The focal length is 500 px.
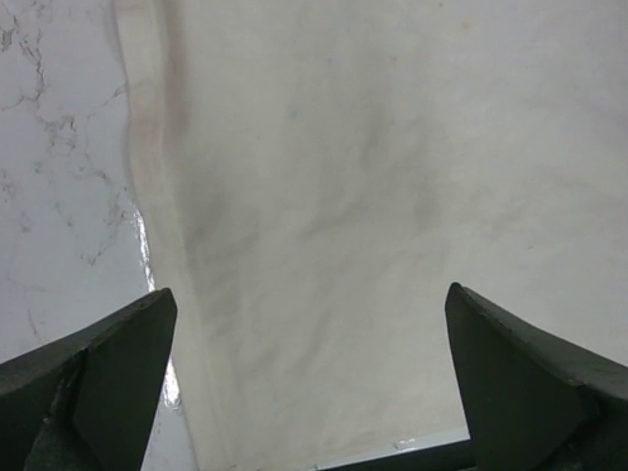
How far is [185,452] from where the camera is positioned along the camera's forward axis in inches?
11.62

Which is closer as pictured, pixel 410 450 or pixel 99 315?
pixel 99 315

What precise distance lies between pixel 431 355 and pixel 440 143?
135mm

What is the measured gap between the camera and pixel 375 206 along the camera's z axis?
11.98 inches

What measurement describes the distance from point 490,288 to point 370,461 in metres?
0.136

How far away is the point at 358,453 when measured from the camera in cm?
31.3

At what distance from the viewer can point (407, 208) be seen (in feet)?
1.009

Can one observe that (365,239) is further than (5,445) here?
Yes

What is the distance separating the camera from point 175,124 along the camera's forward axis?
0.925 ft

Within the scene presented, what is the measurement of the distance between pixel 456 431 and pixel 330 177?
0.186 m

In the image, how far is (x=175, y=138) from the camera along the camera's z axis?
0.927ft

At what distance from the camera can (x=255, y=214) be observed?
29.3 cm

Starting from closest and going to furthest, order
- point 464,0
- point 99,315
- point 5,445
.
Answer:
1. point 5,445
2. point 99,315
3. point 464,0

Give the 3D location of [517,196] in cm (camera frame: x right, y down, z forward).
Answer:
(13.1, -2.5, 31.9)

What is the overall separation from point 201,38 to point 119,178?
92 mm

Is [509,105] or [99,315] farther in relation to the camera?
[509,105]

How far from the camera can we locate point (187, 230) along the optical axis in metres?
0.287

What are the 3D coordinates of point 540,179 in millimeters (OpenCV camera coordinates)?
(147, -36, 321)

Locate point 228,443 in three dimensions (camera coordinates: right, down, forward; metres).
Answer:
(-0.052, 0.127, 0.299)

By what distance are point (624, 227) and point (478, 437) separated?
27.8 centimetres

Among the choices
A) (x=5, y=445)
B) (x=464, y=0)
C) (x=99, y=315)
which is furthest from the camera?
(x=464, y=0)

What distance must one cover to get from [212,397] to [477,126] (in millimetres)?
233

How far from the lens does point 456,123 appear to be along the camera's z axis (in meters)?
0.309
